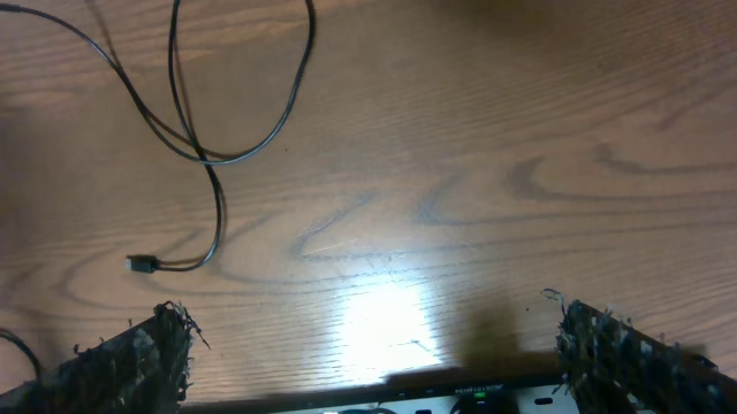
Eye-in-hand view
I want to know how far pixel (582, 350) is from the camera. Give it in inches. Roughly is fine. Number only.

3

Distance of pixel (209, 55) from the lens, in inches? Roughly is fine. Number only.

15

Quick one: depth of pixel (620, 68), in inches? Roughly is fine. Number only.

13

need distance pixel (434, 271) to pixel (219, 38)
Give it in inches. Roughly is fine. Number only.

13

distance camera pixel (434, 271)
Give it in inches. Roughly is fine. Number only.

15

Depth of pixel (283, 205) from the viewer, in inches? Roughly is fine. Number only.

15

